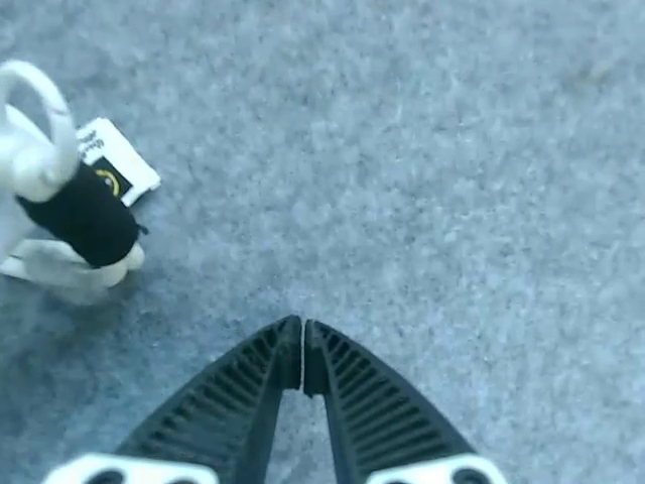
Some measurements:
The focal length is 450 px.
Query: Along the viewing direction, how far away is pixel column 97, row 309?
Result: 149mm.
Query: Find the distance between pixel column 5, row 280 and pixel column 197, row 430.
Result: 106mm.
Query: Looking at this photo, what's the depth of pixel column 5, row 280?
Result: 147mm.
